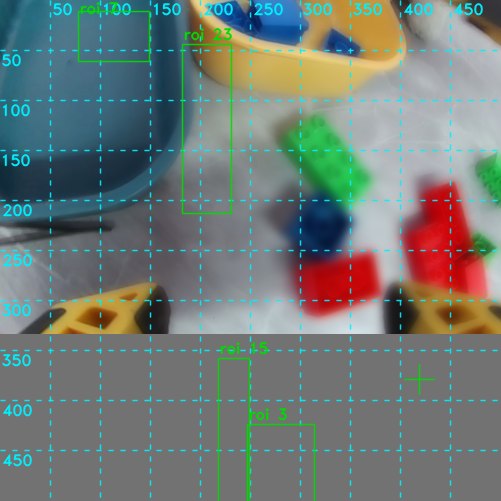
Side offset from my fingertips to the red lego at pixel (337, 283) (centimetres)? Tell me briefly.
That's 3.3 cm to the right.
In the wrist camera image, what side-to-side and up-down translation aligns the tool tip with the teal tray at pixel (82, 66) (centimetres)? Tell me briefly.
Approximately 14.2 cm to the left and 5.4 cm up.
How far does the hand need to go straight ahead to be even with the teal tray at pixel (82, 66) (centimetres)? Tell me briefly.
About 12.9 cm.
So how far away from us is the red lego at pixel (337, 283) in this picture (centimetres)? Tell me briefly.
I'd estimate 17.0 cm.
